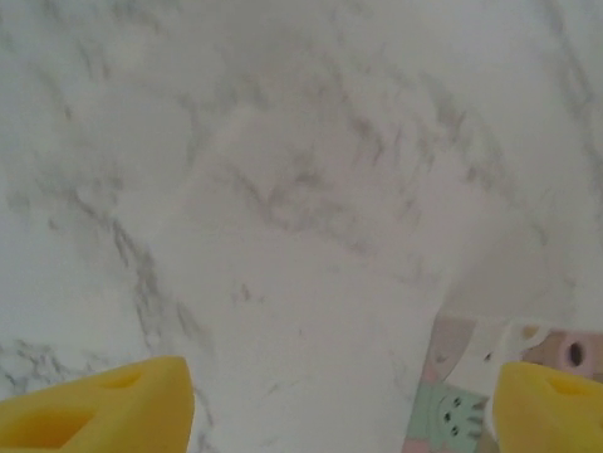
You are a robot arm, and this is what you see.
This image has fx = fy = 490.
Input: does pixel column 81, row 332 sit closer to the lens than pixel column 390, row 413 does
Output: yes
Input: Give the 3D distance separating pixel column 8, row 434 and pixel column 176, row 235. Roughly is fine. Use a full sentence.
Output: The straight-line distance between pixel column 8, row 434 and pixel column 176, row 235 is 15 centimeters.
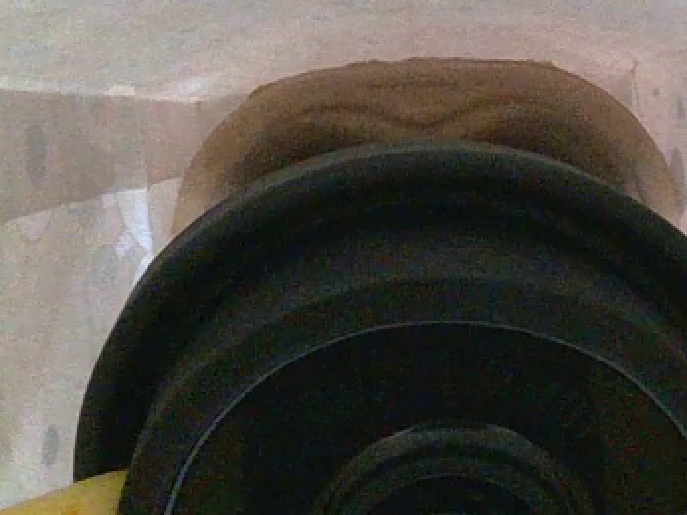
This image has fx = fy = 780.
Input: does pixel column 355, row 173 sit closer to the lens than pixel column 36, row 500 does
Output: yes
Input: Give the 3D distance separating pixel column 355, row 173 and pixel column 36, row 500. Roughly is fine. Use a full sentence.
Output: The straight-line distance between pixel column 355, row 173 and pixel column 36, row 500 is 5 centimeters.
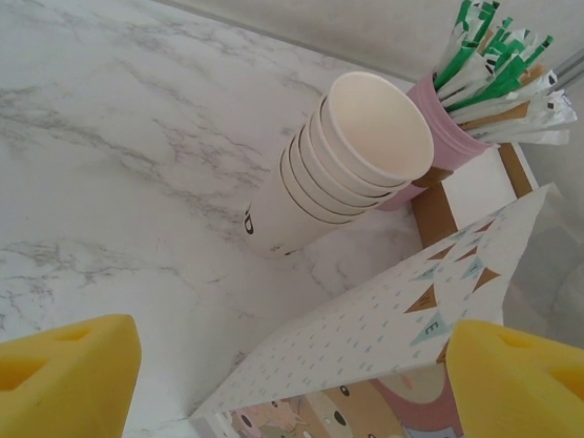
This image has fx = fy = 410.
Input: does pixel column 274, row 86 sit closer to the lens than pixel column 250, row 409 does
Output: no
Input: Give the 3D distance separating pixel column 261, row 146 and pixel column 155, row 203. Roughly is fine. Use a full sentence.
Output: The straight-line distance between pixel column 261, row 146 and pixel column 155, row 203 is 15 centimeters.
